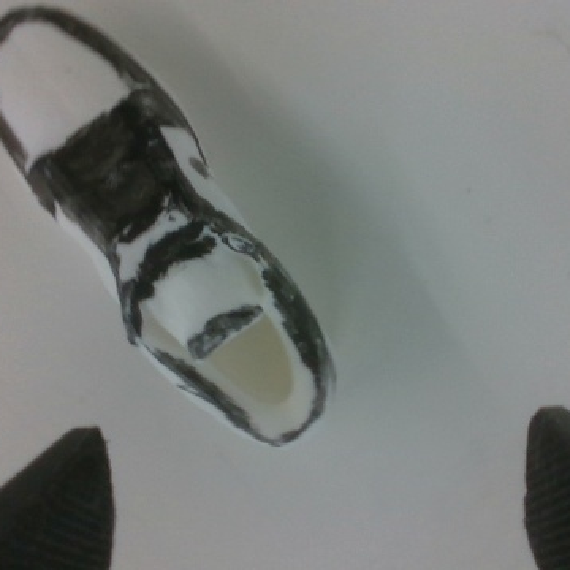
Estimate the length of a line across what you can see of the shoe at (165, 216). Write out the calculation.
Actual size ≈ 4.5 cm
Endpoints: (94, 263), (215, 183)
Apparent size = sqrt((215 - 94)^2 + (263 - 183)^2) = 145 px
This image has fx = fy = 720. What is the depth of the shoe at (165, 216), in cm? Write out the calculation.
Depth = focal length * actual size / apparent size = 720 * 4.5 / 145 = 22.3 cm
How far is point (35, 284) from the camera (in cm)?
26.4
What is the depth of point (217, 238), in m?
0.204
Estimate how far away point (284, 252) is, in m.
0.276
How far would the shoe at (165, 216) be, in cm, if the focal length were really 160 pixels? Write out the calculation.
Depth = focal length * actual size / apparent size = 160 * 4.5 / 145 = 5.0 cm
